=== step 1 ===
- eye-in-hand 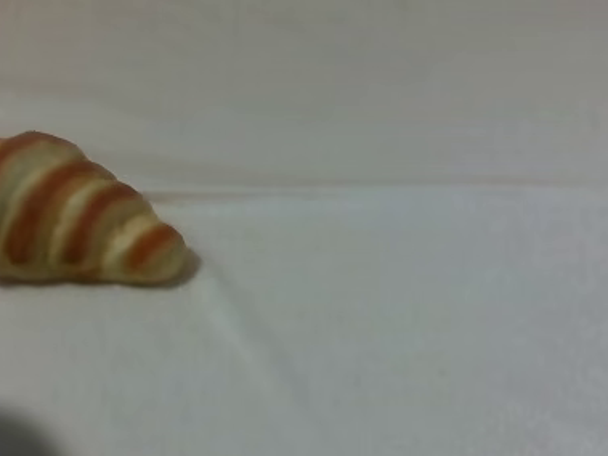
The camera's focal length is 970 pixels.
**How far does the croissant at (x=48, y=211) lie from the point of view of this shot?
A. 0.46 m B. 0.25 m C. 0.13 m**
A.

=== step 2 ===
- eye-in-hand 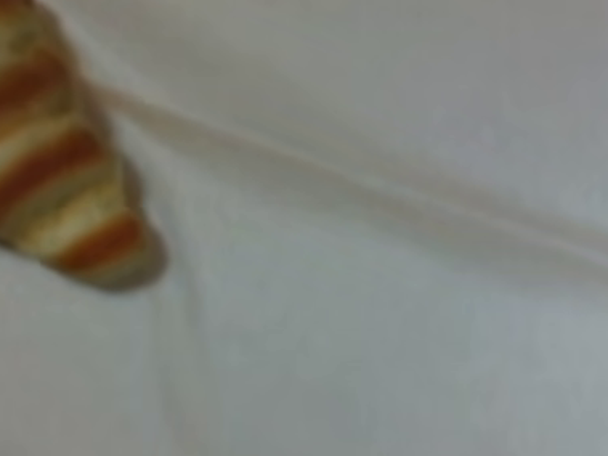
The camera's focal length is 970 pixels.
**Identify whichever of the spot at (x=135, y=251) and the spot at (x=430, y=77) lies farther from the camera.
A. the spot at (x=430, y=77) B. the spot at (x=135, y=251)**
A.

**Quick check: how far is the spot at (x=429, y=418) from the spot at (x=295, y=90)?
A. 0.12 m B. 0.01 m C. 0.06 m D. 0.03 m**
A.

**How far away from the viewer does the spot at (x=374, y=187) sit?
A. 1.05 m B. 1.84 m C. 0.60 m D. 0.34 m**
D.

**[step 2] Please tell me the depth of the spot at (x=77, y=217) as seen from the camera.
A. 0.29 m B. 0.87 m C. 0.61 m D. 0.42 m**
A.

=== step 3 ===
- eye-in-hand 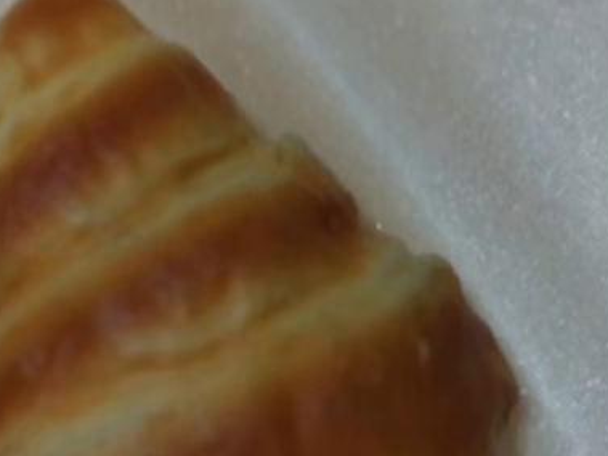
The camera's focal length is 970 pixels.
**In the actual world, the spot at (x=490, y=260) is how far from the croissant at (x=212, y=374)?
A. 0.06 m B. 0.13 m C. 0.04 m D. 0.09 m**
A.

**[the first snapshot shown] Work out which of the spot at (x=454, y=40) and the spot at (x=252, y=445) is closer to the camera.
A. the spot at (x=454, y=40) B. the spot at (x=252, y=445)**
B.

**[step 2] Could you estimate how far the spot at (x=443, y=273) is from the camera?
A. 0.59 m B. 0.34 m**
B.

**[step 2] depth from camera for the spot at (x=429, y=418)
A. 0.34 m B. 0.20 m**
A.

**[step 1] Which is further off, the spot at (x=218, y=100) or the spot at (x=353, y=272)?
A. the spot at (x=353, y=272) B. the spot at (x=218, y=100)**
B.

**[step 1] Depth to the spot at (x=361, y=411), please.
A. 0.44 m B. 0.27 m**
A.

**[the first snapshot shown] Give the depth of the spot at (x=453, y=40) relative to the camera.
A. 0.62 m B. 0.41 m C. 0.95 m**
A.

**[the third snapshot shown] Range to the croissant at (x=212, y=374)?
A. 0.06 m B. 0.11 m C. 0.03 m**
B.

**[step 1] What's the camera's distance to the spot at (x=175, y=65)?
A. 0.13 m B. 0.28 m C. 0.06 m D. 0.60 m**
D.

